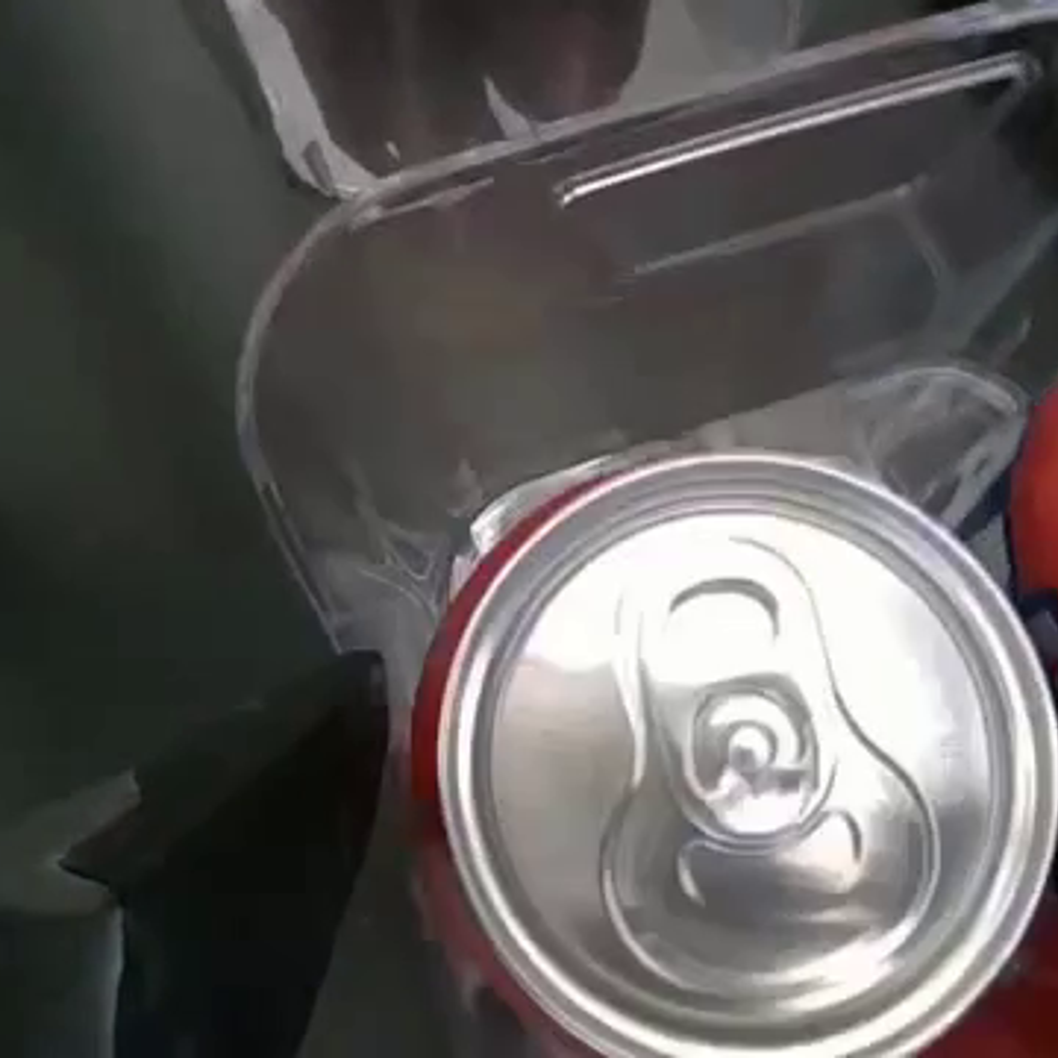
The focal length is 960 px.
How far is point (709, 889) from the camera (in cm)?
7.9
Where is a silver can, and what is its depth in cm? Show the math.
Position in the image: (742, 700)
Endpoints: (436, 753), (1056, 753)
Span in the image = 1056 − 436 = 620 px
Real span ≈ 5.3 cm
Distance from the camera = focal length × real span / span in the image = 960 × 5.3 / 620 = 8.2 cm
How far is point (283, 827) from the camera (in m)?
0.08
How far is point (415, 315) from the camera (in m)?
0.24
